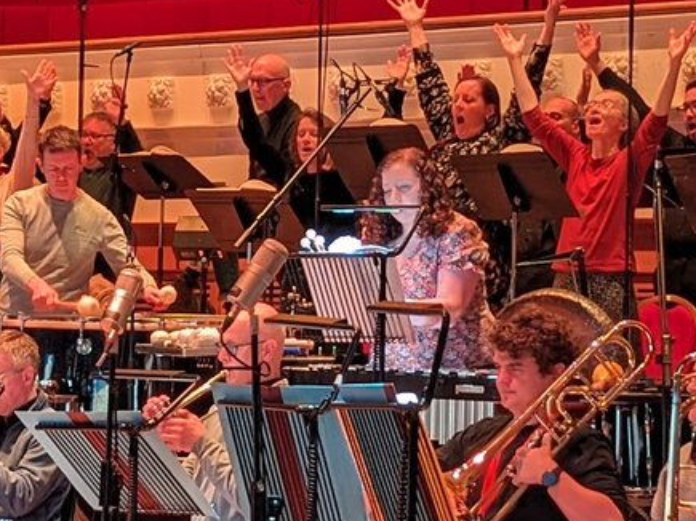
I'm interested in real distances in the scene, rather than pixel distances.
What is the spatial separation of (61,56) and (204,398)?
17.2ft

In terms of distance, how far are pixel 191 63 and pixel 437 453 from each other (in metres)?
5.84

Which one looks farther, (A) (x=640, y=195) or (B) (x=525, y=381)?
(A) (x=640, y=195)

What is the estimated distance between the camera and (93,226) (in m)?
8.02

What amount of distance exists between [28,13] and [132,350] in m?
5.40

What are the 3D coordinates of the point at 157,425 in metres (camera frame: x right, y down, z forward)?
(-0.46, 0.40, 5.37)

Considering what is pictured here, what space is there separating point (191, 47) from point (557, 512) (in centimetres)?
609

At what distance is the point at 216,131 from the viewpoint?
10958mm

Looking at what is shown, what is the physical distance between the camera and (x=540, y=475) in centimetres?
449

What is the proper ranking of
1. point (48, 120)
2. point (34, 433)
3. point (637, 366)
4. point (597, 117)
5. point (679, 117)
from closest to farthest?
point (637, 366) → point (34, 433) → point (597, 117) → point (679, 117) → point (48, 120)

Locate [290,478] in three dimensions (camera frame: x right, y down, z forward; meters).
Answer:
(-0.13, 0.49, 5.00)

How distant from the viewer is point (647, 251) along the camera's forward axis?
30.6 ft

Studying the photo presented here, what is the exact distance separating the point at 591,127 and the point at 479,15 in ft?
7.61

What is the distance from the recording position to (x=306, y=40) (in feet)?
34.0

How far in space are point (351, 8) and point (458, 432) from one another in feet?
17.2

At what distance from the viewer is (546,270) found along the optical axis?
763 cm

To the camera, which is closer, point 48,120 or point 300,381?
point 300,381

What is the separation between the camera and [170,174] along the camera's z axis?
824cm

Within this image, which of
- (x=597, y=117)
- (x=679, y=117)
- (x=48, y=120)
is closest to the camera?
(x=597, y=117)

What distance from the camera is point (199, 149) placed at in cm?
1106

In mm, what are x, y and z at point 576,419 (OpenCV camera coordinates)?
(481, 334, 4709)

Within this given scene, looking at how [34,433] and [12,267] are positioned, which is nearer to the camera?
[34,433]

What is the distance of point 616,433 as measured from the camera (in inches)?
253
